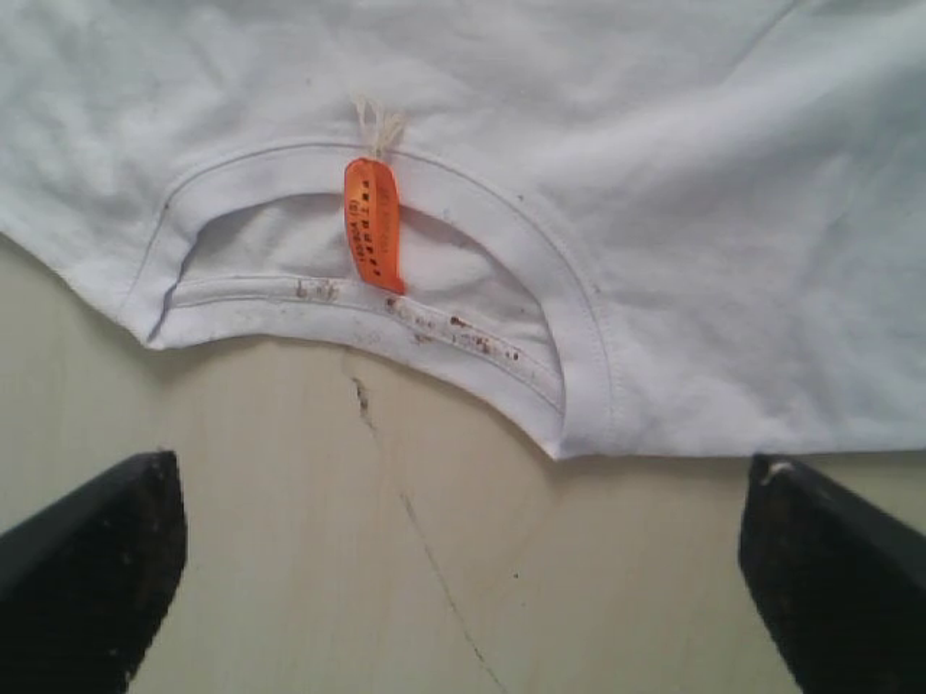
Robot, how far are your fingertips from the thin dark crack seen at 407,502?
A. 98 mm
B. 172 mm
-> B
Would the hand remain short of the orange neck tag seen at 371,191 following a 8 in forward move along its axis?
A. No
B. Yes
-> A
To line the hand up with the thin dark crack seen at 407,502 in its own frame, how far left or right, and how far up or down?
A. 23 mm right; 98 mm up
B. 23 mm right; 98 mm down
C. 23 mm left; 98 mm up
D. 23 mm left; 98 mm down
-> D
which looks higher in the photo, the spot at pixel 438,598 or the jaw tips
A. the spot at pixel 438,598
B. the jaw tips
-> B
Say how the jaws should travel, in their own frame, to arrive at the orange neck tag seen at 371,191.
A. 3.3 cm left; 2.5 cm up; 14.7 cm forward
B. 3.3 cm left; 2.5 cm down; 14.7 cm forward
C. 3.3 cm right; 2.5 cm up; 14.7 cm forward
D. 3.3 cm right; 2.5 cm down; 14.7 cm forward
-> A
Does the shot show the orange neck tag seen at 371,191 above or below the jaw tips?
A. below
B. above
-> B
